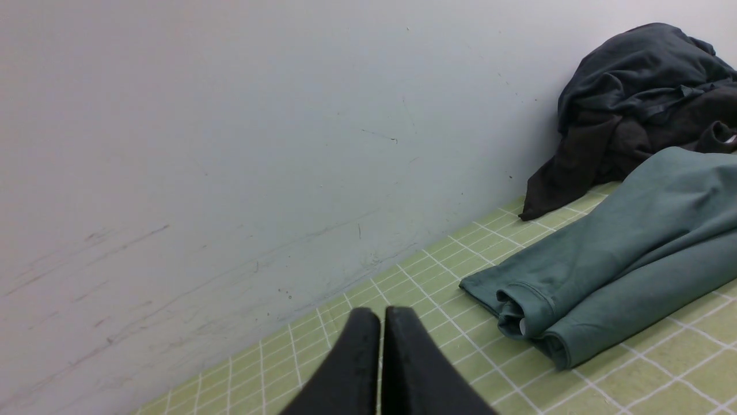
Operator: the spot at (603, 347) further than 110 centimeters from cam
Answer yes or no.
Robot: no
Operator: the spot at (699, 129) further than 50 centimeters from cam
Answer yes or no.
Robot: yes
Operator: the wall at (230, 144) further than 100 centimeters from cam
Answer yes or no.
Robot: no
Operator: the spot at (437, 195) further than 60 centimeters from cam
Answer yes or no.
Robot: yes
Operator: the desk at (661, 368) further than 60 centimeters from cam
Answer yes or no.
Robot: no
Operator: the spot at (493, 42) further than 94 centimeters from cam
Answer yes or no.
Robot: no
